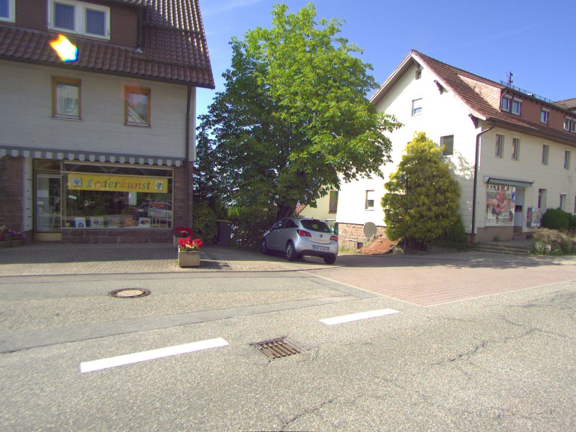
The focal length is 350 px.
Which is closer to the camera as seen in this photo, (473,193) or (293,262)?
(293,262)

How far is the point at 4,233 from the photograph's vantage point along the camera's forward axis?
34.5 feet

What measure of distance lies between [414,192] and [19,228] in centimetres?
1696

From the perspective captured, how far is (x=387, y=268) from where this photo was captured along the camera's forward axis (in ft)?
32.7

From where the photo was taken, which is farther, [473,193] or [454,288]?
[473,193]

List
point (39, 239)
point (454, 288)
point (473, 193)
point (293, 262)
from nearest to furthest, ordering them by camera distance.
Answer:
1. point (454, 288)
2. point (293, 262)
3. point (39, 239)
4. point (473, 193)

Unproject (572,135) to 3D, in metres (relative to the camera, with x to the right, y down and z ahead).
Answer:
(18.09, -4.90, 22.87)

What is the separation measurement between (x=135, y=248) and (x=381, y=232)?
16.0 m

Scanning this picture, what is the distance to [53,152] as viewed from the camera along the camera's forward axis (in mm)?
10898

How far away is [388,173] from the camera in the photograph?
67.1ft

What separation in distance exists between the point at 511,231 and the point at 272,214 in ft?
45.0

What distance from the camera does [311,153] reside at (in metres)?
13.6

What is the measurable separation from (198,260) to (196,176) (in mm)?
8131

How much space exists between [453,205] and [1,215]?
19096 mm

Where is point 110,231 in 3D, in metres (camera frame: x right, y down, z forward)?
(-5.95, 0.49, 11.79)

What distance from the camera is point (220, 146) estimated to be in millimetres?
13917

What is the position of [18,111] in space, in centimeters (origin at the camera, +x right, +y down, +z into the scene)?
(-828, -308, 1077)

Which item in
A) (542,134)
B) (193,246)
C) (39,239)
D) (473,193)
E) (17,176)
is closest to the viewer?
(193,246)

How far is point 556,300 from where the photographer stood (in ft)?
21.6

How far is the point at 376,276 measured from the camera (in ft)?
28.1

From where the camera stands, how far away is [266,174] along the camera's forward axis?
583 inches

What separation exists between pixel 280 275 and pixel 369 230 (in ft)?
50.9
